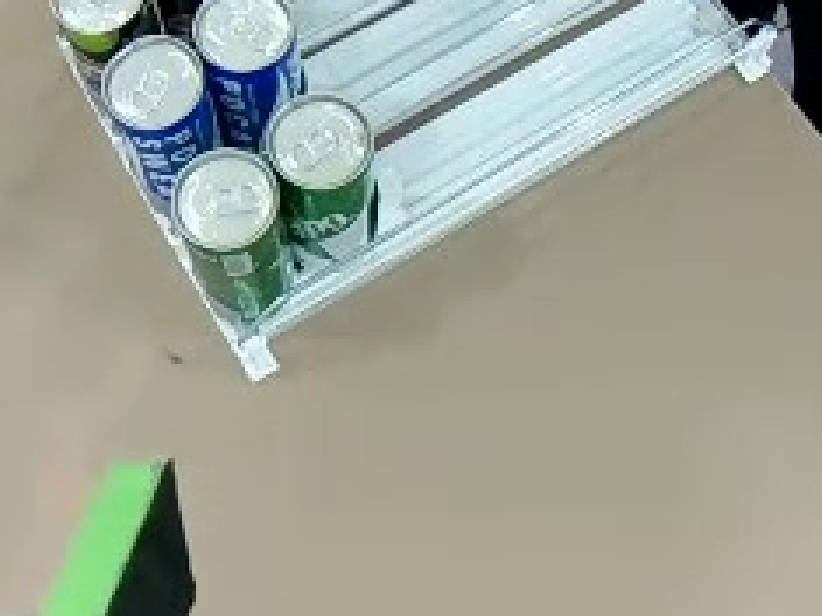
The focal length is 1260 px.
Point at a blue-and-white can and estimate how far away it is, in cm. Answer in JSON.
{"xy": [243, 29], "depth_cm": 62.6}
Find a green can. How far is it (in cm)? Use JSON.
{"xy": [320, 138], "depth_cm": 60.6}
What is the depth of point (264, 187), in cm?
59.4
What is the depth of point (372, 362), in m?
0.708
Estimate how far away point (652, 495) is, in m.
0.689
